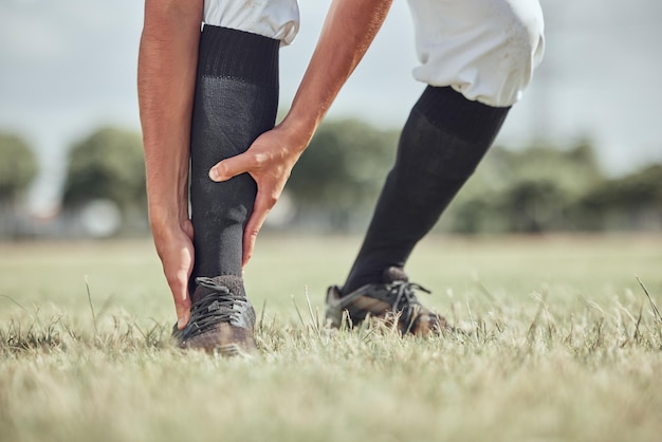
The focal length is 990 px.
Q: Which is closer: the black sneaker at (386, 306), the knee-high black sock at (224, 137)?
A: knee-high black sock
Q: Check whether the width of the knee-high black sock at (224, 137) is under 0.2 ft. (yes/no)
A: No
